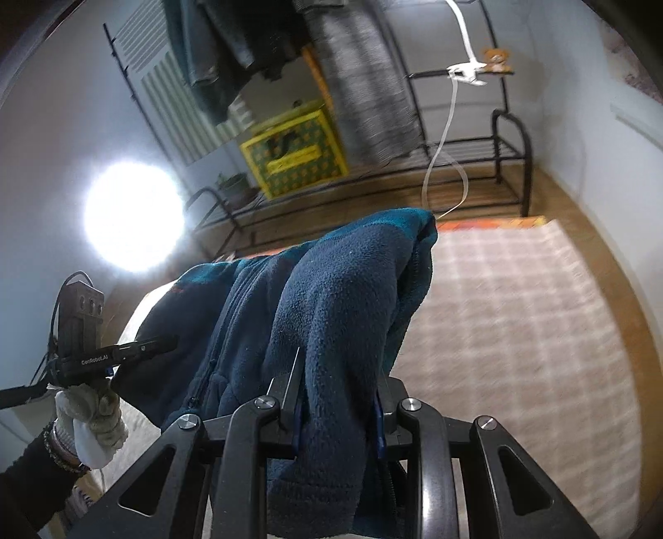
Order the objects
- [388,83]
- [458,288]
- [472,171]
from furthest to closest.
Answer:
[472,171] → [388,83] → [458,288]

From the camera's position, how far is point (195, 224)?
1.18 metres

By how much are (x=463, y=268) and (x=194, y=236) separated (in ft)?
4.04

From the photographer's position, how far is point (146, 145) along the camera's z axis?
0.87 meters

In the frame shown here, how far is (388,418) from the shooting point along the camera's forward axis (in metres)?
0.07

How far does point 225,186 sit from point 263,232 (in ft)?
1.18

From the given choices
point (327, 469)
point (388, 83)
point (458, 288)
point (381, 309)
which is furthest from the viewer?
point (388, 83)

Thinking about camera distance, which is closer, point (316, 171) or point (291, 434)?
point (291, 434)

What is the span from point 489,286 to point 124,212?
3.148 feet

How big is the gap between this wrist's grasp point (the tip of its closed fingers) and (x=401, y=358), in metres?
0.18

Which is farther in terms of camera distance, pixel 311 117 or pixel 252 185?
pixel 252 185

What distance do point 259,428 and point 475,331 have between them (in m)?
0.28

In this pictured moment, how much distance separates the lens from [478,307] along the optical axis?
0.961 feet

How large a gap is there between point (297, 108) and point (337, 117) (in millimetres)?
302

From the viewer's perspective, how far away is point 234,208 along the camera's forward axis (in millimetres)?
1108

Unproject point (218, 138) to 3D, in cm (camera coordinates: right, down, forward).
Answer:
(-48.2, -62.1, 84.5)

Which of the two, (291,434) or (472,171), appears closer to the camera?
(291,434)

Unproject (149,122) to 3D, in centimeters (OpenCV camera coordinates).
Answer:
(-87.9, -79.0, 77.5)

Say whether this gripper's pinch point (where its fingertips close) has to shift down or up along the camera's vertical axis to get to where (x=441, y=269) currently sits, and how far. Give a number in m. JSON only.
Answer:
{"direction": "up", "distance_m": 0.064}

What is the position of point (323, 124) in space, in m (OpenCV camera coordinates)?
(-0.035, -0.548, 0.727)

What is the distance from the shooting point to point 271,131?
760 mm

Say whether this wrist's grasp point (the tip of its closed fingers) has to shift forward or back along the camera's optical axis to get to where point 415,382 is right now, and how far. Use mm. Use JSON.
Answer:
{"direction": "forward", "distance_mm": 128}

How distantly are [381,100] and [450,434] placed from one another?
77.2cm

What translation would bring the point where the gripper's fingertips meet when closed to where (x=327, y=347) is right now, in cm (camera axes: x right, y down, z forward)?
(-0.3, -1.6, -4.3)

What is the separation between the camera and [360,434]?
0.08 m

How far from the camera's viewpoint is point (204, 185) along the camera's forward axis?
1144 millimetres

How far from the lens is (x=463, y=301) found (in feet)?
1.01
